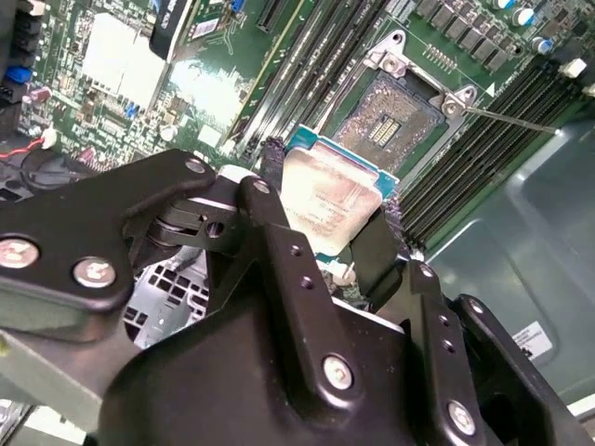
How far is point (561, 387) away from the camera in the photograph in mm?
156

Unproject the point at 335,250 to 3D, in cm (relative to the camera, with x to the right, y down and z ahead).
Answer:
(1.7, 1.3, 16.2)

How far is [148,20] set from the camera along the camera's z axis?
0.215 metres

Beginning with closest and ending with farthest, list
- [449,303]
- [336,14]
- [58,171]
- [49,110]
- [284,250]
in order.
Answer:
[284,250], [449,303], [336,14], [49,110], [58,171]

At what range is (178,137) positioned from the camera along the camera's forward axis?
0.255 metres

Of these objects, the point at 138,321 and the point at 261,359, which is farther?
the point at 138,321

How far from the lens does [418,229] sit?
275 millimetres

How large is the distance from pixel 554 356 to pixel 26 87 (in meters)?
0.340

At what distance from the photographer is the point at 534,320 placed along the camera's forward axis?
0.185m

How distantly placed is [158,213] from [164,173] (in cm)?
1.1

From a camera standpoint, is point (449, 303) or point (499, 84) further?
point (499, 84)

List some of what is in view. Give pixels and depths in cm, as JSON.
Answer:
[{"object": "cpu", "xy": [325, 209], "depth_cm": 14.8}]

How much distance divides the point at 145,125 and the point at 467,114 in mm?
210

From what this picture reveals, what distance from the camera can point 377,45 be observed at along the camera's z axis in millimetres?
211

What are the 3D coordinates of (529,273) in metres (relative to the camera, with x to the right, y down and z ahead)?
(0.128, 0.029, 0.200)

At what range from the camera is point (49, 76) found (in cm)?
23.8

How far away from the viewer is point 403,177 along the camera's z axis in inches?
10.01

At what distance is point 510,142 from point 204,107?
198 millimetres
